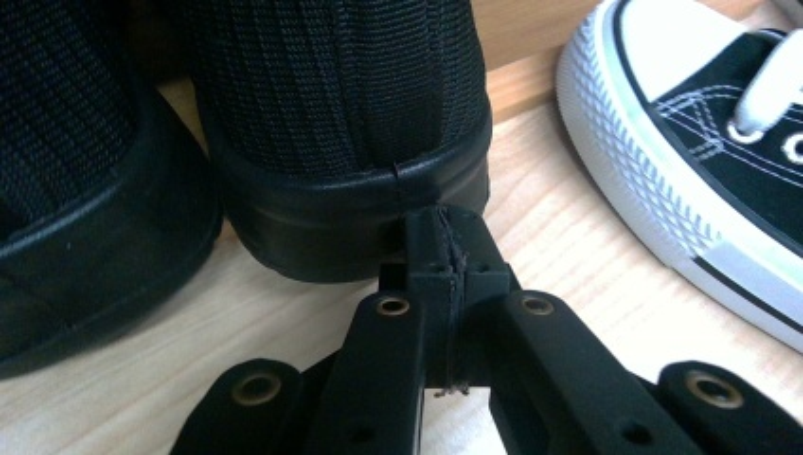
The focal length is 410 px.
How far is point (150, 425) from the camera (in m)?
0.113
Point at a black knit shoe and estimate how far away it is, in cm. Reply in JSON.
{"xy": [110, 213], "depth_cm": 8.7}
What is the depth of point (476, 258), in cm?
8.3
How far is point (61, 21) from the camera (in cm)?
8.1
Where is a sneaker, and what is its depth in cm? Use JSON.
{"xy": [680, 84], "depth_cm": 13.7}
